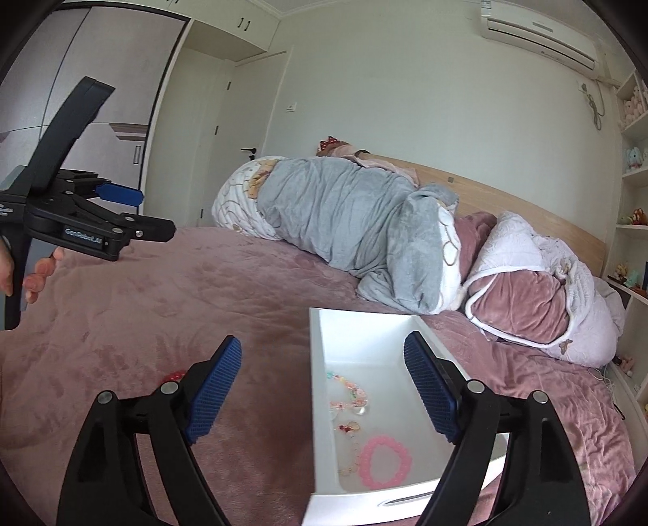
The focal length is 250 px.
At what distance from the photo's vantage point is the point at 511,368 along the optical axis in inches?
19.36

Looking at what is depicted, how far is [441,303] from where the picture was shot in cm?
60.6

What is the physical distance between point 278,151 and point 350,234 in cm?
129.7

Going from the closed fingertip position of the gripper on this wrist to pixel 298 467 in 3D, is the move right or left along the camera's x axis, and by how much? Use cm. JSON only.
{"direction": "left", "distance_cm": 2.8}

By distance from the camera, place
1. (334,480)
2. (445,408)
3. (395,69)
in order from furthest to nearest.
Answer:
(395,69), (334,480), (445,408)

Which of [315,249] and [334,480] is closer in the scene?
[334,480]

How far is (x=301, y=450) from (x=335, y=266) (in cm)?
73.5

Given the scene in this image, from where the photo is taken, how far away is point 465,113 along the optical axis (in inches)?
40.75

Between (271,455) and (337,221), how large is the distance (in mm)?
778

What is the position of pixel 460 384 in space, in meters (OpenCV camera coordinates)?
(0.052, 0.044, 0.077)

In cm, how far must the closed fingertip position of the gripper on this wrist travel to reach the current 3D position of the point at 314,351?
15.0

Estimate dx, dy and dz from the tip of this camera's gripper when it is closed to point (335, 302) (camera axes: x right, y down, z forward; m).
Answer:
(0.028, 0.048, 0.510)

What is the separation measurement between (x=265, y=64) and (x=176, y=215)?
5.938 ft

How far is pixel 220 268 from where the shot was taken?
0.685m

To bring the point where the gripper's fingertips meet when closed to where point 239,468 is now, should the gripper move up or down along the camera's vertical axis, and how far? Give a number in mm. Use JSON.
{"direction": "down", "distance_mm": 170}

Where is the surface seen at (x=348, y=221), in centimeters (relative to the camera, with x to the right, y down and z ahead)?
(8.9, -16.8, 86.9)

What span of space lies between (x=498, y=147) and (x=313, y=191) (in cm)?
104.7

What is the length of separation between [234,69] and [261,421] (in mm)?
3094

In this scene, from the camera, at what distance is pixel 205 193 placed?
7.855 feet

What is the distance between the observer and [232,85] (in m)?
2.017

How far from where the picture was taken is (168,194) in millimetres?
2121

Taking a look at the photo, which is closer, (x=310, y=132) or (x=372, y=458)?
(x=372, y=458)

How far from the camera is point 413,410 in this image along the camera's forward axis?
0.997ft

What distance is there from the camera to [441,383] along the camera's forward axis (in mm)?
80

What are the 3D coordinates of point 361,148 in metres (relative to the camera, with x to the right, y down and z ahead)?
(0.236, -0.757, 1.418)

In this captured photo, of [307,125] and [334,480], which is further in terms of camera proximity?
[307,125]

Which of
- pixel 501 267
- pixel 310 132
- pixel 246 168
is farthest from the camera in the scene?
pixel 310 132
